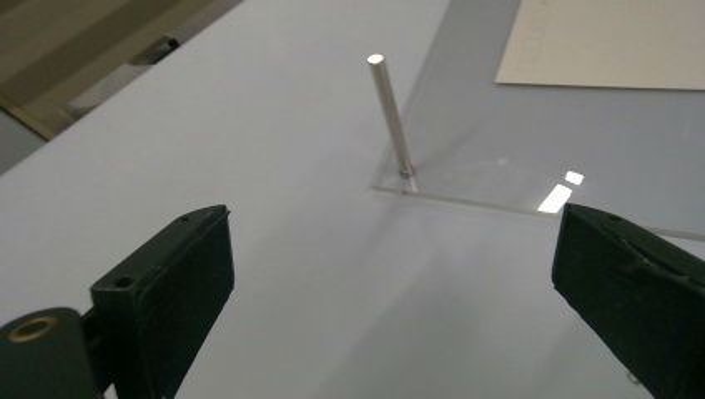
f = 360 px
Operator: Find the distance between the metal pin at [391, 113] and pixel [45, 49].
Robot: 1387 millimeters.
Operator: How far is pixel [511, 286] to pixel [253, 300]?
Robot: 115 millimeters.
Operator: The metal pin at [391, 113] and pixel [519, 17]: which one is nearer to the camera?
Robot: The metal pin at [391, 113].
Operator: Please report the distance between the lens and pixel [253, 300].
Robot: 173 millimeters.
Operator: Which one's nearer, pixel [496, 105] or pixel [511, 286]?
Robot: Pixel [511, 286].
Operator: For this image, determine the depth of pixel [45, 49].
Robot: 1082 millimeters.
